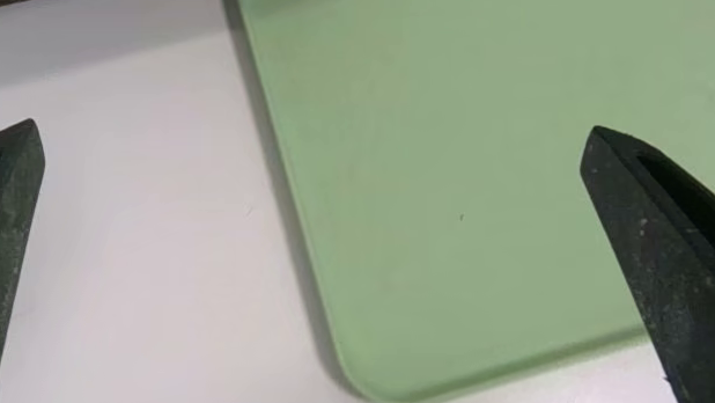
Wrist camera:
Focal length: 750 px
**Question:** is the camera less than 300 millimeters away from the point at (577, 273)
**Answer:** No.

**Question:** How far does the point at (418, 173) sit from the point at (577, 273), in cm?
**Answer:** 10.0 centimeters.

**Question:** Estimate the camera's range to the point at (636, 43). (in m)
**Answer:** 0.465 meters.

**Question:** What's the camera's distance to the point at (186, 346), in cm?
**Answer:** 37.4 centimeters.

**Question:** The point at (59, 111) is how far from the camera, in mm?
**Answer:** 390 millimeters.

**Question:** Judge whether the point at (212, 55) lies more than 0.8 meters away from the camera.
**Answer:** No.

